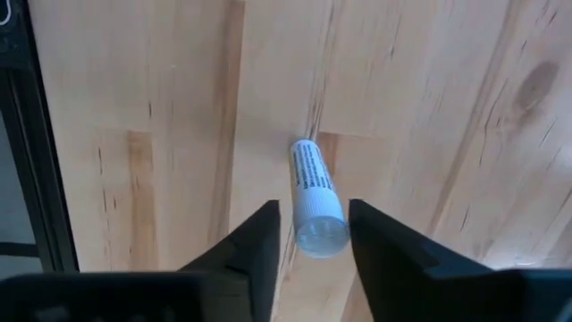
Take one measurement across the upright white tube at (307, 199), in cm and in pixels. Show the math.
Actual size ≈ 1.7 cm
Opposite edges: (292, 203), (336, 193)
Size in the image = √((336 - 292)² + (203 - 193)²) = 45 px
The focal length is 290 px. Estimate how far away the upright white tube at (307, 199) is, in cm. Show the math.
Depth = focal length · actual size / size in the image = 290 · 1.7 / 45 = 11.0 cm
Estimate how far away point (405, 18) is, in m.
0.136
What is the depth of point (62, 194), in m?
0.166
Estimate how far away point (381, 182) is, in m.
0.172
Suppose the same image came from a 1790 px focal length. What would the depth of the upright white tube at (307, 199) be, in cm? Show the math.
Depth = focal length · actual size / size in the image = 1790 · 1.7 / 45 = 67.6 cm
